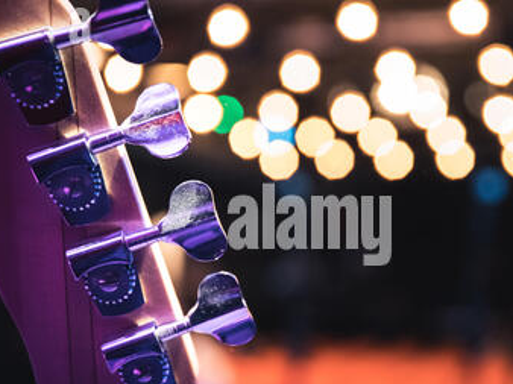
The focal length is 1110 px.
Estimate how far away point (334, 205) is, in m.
0.545
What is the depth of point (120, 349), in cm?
43.6
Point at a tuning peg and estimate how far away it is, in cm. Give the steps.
Position in the image: (84, 167)
Edges: (49, 195), (179, 105)
Size in the image = sqrt((179 - 49)^2 + (195 - 105)^2) = 158 px
Real size: about 6.0 cm
Distance = focal length * real size / size in the image = 1110 * 6.0 / 158 = 42.2 cm
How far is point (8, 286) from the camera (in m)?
0.449
